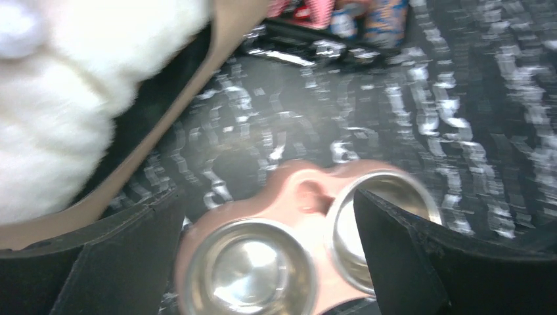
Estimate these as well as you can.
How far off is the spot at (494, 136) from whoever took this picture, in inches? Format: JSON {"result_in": 16.8}
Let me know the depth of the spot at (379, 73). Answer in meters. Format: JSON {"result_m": 0.395}
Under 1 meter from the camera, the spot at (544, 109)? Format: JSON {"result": true}
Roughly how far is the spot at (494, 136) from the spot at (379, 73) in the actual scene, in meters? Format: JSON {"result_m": 0.208}
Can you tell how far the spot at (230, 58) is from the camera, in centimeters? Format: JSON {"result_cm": 35.1}
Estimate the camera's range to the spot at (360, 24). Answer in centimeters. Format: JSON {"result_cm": 34.8}
